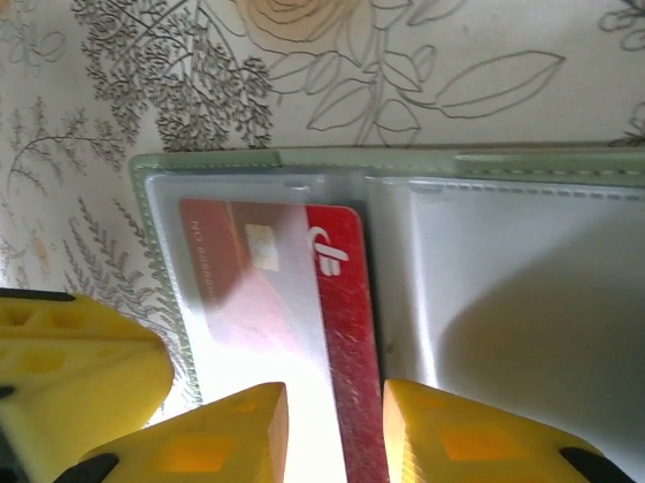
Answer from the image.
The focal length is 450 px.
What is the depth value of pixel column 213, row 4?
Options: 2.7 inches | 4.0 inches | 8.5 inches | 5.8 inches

4.0 inches

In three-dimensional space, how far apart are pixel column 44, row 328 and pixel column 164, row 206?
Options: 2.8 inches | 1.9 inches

1.9 inches

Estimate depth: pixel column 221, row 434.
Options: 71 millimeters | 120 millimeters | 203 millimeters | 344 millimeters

71 millimeters

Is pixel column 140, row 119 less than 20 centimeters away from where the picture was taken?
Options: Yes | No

Yes

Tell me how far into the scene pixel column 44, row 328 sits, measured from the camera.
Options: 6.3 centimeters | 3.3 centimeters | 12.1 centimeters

12.1 centimeters

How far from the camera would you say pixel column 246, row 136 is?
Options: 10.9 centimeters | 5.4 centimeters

10.9 centimeters

